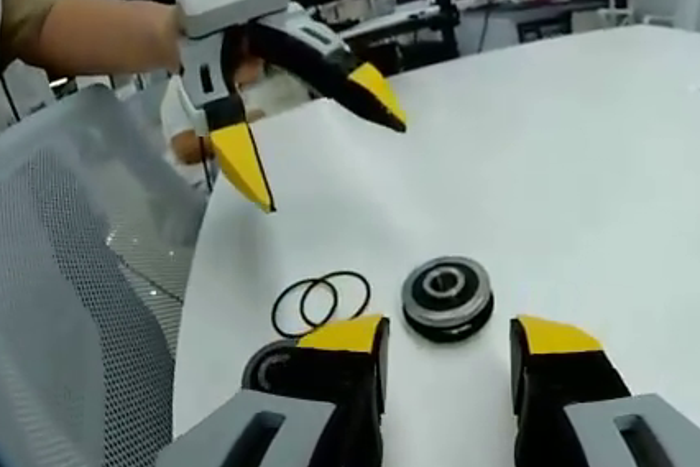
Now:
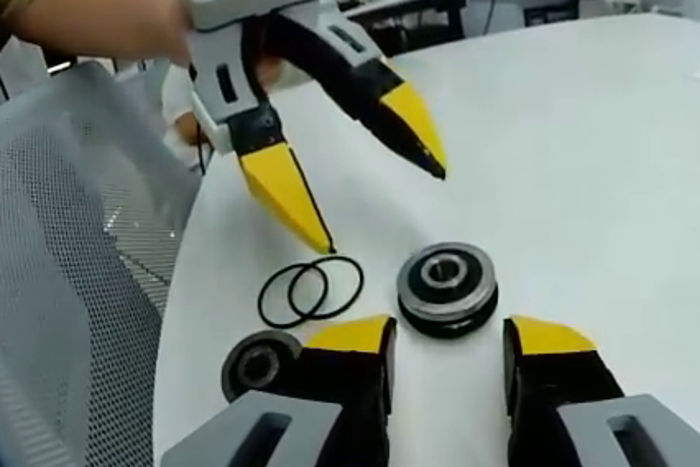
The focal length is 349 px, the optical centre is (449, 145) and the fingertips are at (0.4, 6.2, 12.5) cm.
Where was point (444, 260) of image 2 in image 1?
[444, 272]
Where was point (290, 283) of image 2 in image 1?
[301, 297]
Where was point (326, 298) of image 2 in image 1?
[335, 310]
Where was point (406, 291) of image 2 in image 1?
[410, 301]
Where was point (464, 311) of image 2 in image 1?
[462, 318]
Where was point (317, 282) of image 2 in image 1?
[327, 295]
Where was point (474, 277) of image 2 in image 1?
[471, 286]
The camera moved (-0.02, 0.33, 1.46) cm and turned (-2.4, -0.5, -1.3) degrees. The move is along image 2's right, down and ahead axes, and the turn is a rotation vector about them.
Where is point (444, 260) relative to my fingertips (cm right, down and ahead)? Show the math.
Match in image 1: (444, 272)
Lens distortion: small
Without the rotation = (444, 272) rotated by (2.4, 0.5, 1.3) degrees = (444, 256)
Disparity in y = 256 − 260 = -4 px, too small to triangulate
Depth by eye ≈ 14.3 cm
Right of the camera ≈ -0.2 cm
Down from the camera ≈ 4.9 cm
From the fingertips = (right, down, depth) − fingertips = (-0.2, 4.9, 14.3) − (0.4, 6.2, 12.5) = (-0.6, -1.3, 1.8) cm
Would closing now pinch that exact spot? no
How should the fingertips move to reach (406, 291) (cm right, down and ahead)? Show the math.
Match in image 1: (410, 301)
Lens distortion: small
Without the rotation = (410, 301) rotated by (2.4, 0.5, 1.3) degrees = (410, 283)
Disparity in y = 283 − 291 = -8 px, too small to triangulate
Depth by eye ≈ 13.4 cm
Right of the camera ≈ -1.8 cm
Down from the camera ≈ 6.0 cm
From the fingertips = (right, down, depth) − fingertips = (-1.8, 6.0, 13.4) − (0.4, 6.2, 12.5) = (-2.2, -0.2, 0.9) cm
Would closing now pinch that exact spot? maybe
